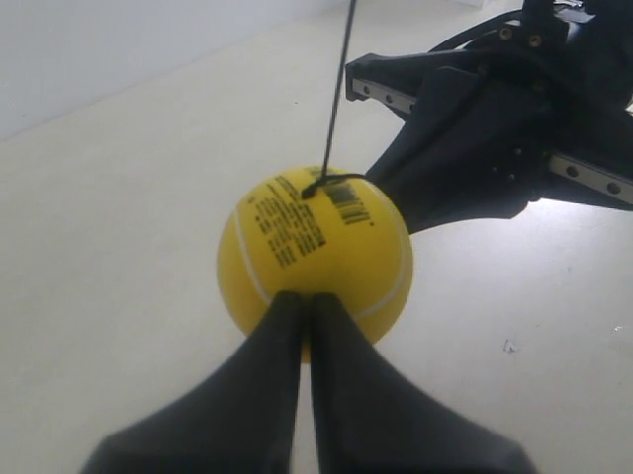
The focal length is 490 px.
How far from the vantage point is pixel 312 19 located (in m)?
0.894

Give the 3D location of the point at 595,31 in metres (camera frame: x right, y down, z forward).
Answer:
(0.109, -0.071, 0.191)

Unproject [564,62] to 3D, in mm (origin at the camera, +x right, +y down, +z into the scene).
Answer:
(96, -59, 189)

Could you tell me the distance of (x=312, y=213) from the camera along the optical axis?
13.7 cm

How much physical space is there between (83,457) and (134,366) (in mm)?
56

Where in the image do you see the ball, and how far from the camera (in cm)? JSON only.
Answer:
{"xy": [315, 257], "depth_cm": 13.2}

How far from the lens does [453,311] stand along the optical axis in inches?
13.79

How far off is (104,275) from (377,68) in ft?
0.804

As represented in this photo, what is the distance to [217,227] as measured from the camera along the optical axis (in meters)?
0.408

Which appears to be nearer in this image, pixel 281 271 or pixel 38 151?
pixel 281 271

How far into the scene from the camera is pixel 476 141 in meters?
0.190

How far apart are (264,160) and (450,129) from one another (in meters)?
0.321

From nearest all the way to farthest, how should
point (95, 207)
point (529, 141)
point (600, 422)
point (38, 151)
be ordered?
point (529, 141) < point (600, 422) < point (95, 207) < point (38, 151)

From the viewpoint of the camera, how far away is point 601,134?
0.597 feet

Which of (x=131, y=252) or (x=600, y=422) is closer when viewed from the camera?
(x=600, y=422)

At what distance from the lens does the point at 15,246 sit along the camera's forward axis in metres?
0.377

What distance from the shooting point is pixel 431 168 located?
0.195 meters

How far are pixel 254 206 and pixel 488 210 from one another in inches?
4.30
